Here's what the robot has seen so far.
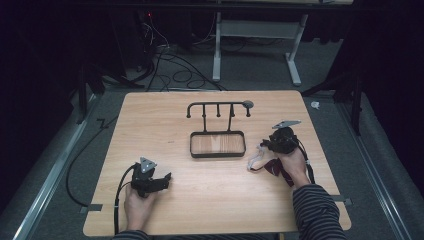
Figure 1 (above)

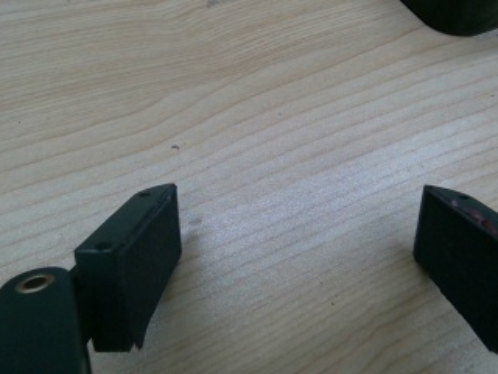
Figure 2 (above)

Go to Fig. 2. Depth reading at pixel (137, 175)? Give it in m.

Approximately 0.123 m

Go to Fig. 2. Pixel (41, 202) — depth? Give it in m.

Approximately 0.119 m

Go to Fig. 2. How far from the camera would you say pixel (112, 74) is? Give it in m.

Approximately 0.147 m

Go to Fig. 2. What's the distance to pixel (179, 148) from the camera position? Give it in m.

Approximately 0.128 m

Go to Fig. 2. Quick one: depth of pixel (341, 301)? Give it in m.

Approximately 0.101 m

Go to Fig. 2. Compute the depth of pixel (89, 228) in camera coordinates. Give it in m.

Approximately 0.114 m

